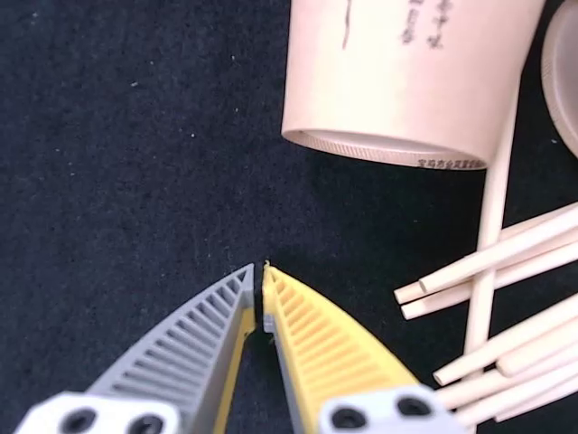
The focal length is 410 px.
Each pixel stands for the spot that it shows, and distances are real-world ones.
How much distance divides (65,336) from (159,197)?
0.068 m

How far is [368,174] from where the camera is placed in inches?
6.29

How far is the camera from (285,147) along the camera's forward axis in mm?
164

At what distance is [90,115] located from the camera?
0.172m

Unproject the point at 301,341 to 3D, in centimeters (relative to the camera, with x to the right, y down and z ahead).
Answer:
(0.3, 3.1, 10.5)

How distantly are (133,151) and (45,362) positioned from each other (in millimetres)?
93

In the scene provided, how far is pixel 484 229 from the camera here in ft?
0.471

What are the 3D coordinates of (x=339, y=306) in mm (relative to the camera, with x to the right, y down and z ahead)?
(20, 33, 157)

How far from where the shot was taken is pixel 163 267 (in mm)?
165

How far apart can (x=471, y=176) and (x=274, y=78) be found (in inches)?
3.43

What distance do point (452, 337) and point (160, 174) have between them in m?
0.131

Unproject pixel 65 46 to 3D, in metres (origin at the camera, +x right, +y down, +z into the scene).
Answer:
(-0.096, -0.075, 0.176)

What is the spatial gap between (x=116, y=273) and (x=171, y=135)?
0.199 ft

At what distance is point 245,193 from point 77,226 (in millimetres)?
71

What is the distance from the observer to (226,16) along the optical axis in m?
0.168

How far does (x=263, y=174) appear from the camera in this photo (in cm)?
16.2

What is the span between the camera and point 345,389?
0.089 metres

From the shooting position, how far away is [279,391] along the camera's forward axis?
0.167 m
